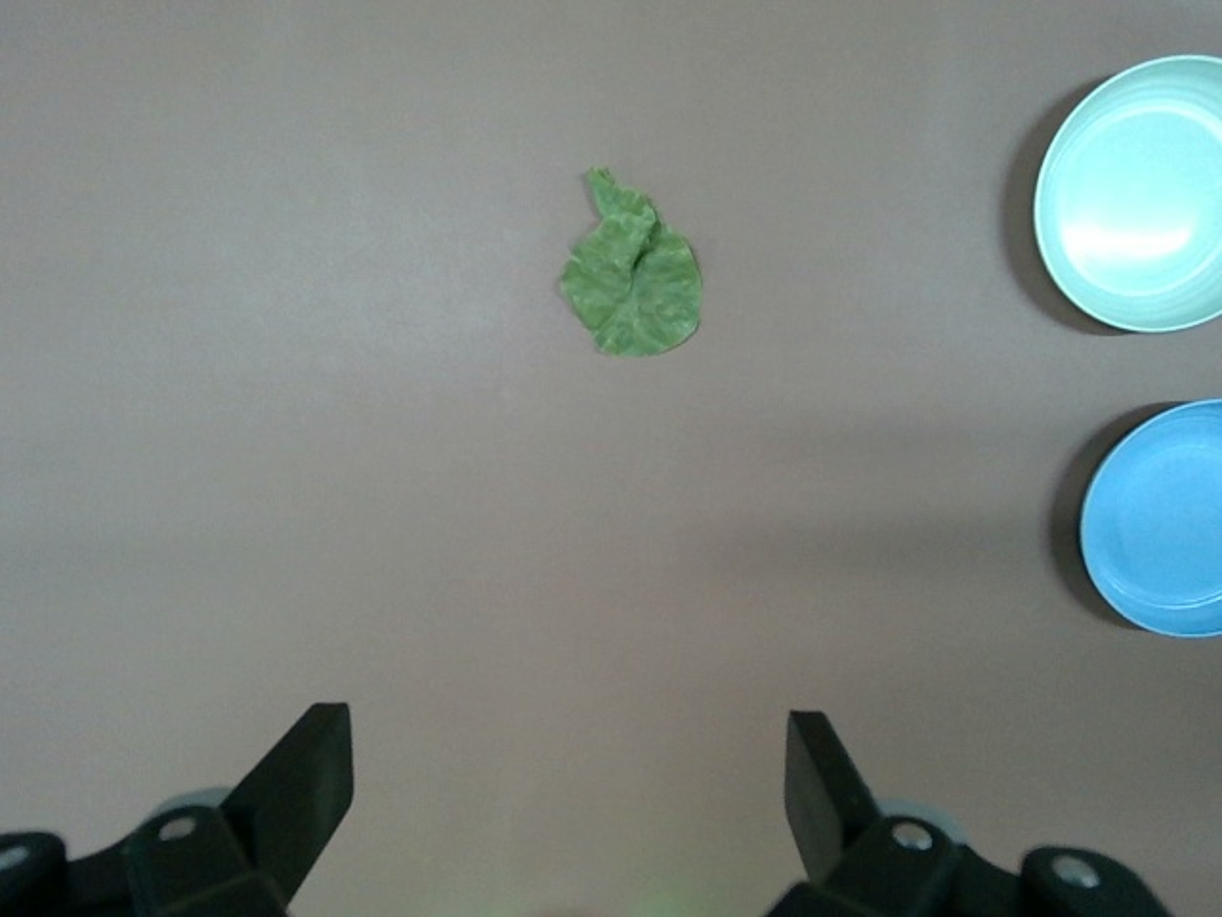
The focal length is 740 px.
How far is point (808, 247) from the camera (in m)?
0.591
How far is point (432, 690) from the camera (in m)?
0.662
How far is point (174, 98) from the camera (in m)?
0.585
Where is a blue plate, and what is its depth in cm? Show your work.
Position in the image: (1152, 511)
Endpoints: (1151, 421), (1151, 629)
Span in pixels = 629 - 421 = 208 px
Actual span ~ 17.6 cm
Distance = focal length * actual span / span in pixels = 740 * 17.6 / 208 = 62.6 cm
